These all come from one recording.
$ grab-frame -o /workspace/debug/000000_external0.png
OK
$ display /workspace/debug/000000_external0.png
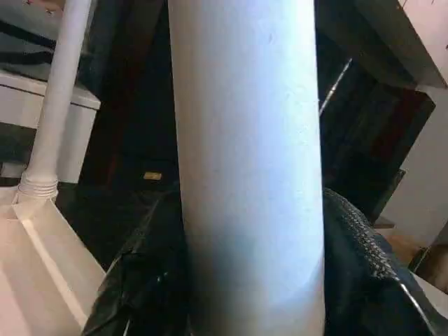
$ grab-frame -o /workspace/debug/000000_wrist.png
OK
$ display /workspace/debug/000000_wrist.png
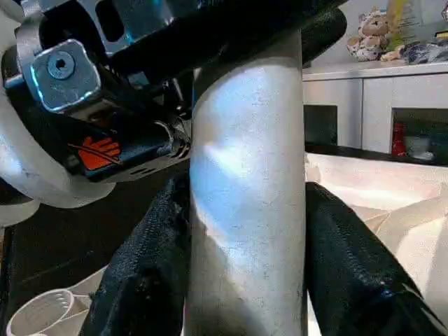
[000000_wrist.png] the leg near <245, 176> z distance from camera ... 8.4 cm
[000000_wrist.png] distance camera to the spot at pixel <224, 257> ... 8.3 cm
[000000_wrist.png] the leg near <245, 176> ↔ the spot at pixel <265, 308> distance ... 3.9 cm
